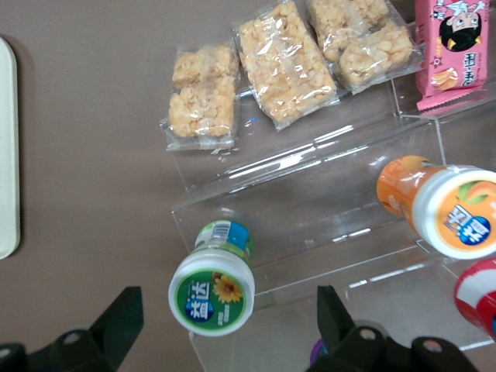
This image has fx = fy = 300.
Prompt: Tell me the x, y, z offset in cm from the gripper's fingertips to the green gum, along camera axes x right, y down, z forward.
Response: (-1.5, 1.0, 3.0)

Prompt: Tell me where the orange-lidded bottle is, measured from the fingertips: x, y, z in cm, camera axes x right, y down, z forward.
Response: (11.9, -4.3, 1.6)

